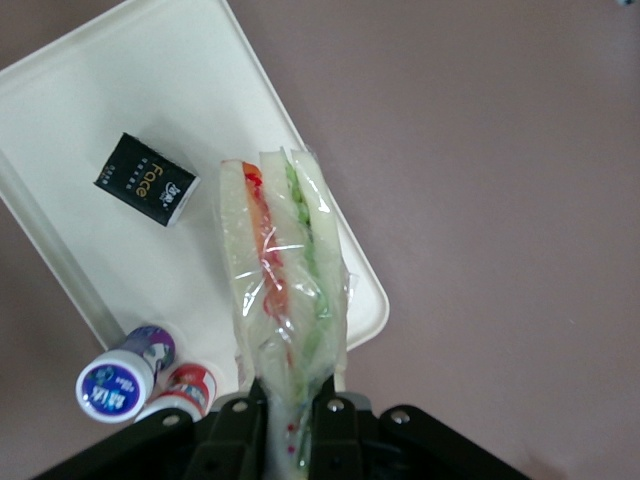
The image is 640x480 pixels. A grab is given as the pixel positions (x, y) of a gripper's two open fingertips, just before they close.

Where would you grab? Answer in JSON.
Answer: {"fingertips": [[134, 215], [174, 146]]}

